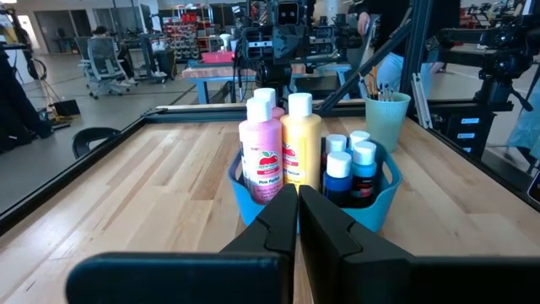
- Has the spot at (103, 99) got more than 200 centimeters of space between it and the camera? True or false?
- true
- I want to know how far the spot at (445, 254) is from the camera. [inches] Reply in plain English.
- Along the camera's viewing axis, the spot at (445, 254) is 11 inches out.
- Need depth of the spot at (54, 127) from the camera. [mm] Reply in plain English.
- The spot at (54, 127) sits 3239 millimeters from the camera.
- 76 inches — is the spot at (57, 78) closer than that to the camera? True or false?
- false
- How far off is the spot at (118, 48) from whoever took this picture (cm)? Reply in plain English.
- Relative to the camera, the spot at (118, 48) sits at a depth of 418 centimeters.
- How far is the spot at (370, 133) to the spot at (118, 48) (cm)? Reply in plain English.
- The direct distance between the spot at (370, 133) and the spot at (118, 48) works out to 472 centimeters.
